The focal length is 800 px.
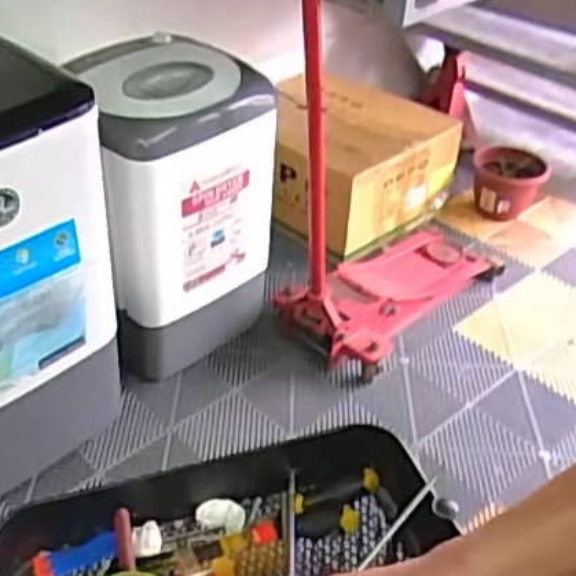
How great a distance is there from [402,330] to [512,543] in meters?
1.550

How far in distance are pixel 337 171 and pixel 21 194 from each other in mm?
1090

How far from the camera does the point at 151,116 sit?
5.105 feet

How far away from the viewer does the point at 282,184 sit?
223.7cm

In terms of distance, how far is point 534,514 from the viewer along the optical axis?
19.29 inches

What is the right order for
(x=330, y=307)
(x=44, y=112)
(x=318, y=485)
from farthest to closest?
(x=330, y=307)
(x=44, y=112)
(x=318, y=485)

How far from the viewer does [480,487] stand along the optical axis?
174.1 cm

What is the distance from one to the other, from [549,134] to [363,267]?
3.456 ft

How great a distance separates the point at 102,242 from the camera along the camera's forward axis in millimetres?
1537

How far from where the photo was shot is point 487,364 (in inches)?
80.26

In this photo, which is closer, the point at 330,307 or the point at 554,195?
the point at 330,307

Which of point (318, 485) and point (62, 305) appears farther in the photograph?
point (62, 305)

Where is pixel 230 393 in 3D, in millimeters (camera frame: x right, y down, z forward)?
(-141, 255, 1919)

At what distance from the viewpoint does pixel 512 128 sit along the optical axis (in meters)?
2.718

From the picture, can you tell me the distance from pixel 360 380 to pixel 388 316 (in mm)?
178

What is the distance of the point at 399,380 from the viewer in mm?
1964

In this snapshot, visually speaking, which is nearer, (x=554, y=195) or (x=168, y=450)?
(x=168, y=450)

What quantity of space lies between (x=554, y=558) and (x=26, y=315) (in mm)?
1090

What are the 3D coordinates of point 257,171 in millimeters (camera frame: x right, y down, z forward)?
(-70, -262, 1788)

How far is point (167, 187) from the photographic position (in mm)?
1587

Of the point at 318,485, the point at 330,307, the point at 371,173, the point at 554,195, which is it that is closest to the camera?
the point at 318,485

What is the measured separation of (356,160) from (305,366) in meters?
0.622

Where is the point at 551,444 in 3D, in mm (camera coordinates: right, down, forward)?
(587, 352, 1873)
